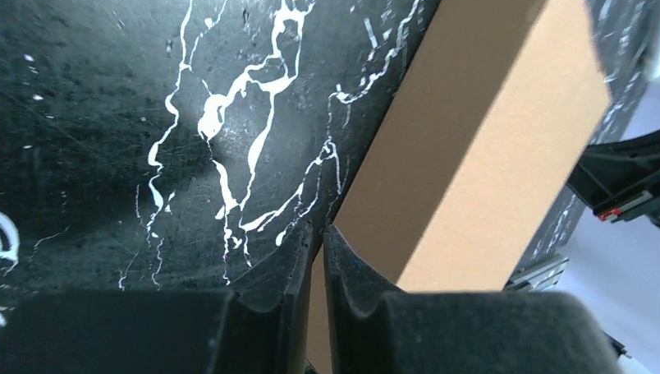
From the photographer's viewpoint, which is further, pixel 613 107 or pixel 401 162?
pixel 613 107

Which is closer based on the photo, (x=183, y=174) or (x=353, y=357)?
(x=353, y=357)

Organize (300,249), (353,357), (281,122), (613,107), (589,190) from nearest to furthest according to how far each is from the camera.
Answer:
(353,357) → (300,249) → (281,122) → (589,190) → (613,107)

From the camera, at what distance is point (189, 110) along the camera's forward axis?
0.148 meters

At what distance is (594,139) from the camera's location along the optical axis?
539 mm

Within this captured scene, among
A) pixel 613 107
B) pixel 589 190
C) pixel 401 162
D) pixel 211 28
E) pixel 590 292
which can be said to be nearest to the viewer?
pixel 211 28

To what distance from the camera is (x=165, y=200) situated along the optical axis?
15.7 centimetres

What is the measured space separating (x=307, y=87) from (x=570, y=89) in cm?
17.6

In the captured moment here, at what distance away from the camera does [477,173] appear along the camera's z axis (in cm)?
19.8

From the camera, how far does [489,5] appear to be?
0.625 feet

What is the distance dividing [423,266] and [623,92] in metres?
0.538

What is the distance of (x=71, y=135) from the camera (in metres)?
0.125

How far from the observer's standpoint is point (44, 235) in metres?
0.132

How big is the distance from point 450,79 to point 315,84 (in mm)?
76

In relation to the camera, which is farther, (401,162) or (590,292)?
(590,292)

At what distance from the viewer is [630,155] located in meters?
0.350

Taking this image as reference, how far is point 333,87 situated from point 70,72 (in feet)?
0.385

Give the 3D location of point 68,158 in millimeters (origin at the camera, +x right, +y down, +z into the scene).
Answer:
(-96, -11, 127)

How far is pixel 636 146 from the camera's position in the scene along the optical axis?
1.166 feet

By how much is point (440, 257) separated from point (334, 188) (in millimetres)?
76

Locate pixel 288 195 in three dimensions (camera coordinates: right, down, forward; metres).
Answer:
(-0.024, 0.005, 0.201)

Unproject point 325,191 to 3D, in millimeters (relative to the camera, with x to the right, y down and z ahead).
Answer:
(-3, 3, 218)

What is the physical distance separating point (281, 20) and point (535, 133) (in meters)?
0.171
